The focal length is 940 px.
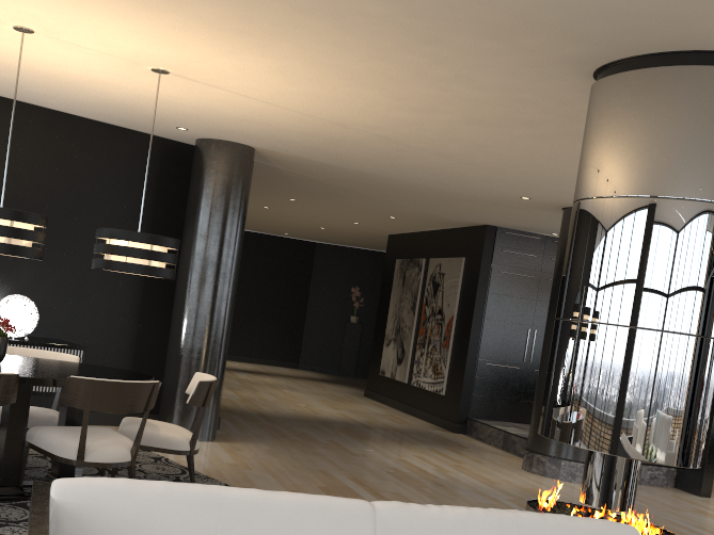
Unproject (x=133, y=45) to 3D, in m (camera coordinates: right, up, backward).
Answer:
(-1.31, 1.29, -5.61)

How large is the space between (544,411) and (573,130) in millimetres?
2262

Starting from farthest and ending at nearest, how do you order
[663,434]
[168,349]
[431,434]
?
[431,434] > [168,349] > [663,434]

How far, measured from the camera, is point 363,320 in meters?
20.0

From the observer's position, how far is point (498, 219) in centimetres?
1155

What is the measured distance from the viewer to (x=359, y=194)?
36.3 feet

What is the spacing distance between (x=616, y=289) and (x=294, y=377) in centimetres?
1343

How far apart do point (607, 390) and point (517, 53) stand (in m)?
1.70

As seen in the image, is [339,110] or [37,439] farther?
[339,110]

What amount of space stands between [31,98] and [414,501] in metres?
4.51

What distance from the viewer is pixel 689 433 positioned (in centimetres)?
421

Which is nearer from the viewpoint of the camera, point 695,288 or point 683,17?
point 683,17

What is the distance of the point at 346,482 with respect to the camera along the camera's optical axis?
751 centimetres

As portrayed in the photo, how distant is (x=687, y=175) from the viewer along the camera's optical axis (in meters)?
4.28

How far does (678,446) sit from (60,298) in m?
5.79

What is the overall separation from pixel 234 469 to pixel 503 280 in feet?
19.4

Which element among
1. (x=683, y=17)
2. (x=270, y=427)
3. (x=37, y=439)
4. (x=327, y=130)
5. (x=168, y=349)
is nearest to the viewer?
(x=683, y=17)

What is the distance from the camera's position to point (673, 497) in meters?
9.32

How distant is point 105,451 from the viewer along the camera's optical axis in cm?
529

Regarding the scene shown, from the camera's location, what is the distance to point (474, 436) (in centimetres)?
1195

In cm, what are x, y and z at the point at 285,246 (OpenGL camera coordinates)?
(-151, 43, -1989)

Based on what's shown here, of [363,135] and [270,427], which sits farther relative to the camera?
[270,427]

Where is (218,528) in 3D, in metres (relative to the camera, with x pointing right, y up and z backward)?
(-0.40, -0.76, -2.67)
